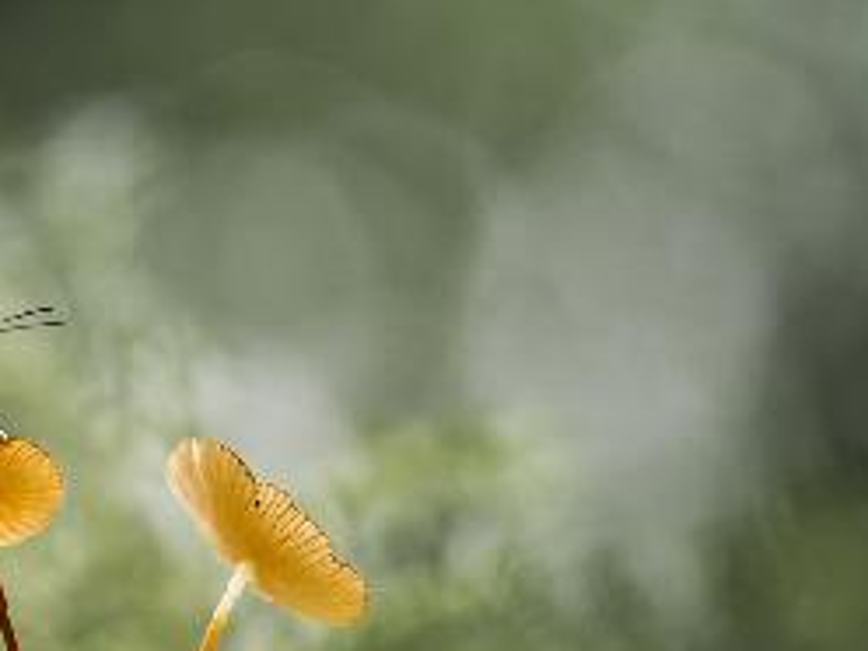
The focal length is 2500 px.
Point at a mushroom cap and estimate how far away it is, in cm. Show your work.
Location: (264, 533)
Endpoints: (176, 449), (355, 621)
Apparent size = sqrt((355 - 176)^2 + (621 - 449)^2) = 248 px
Physical size: about 1.5 cm
Distance from the camera = focal length * physical size / apparent size = 2500 * 1.5 / 248 = 15.1 cm
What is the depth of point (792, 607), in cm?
22.7
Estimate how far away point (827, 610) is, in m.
0.22
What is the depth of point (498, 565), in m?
0.21
